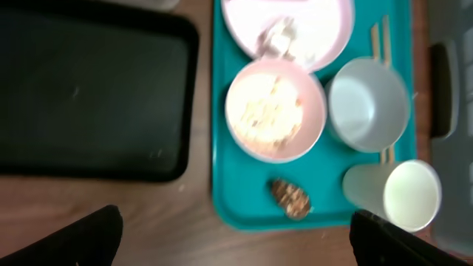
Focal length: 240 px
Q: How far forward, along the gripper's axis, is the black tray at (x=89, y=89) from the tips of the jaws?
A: ~19.5 cm.
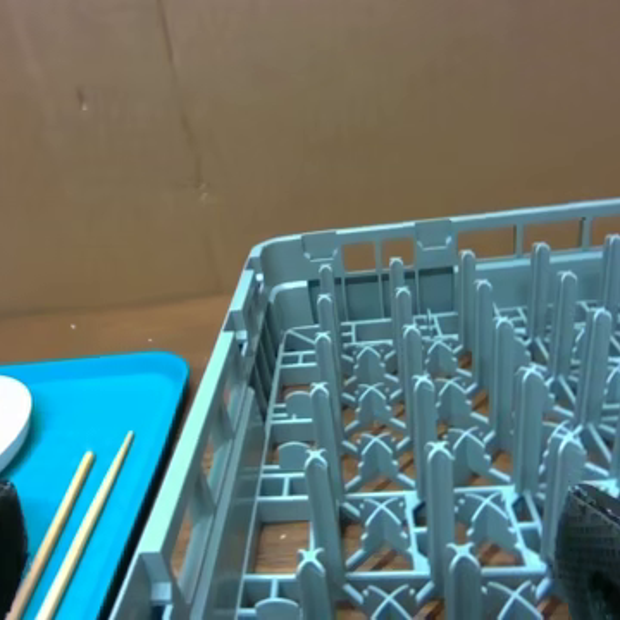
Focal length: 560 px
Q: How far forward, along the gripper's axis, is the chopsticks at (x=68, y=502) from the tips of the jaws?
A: ~20.4 cm.
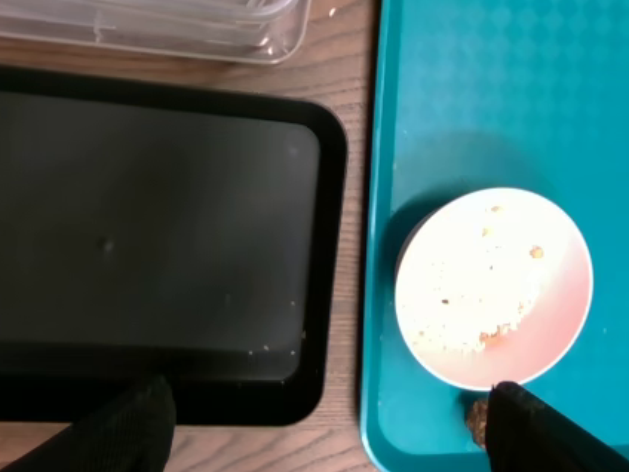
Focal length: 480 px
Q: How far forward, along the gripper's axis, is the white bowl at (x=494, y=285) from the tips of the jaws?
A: ~19.3 cm.
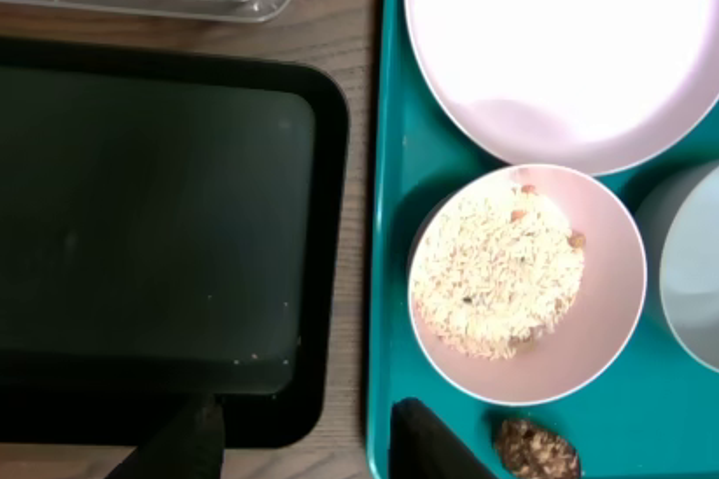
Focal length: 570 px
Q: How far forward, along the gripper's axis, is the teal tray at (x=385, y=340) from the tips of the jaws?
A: ~18.3 cm.
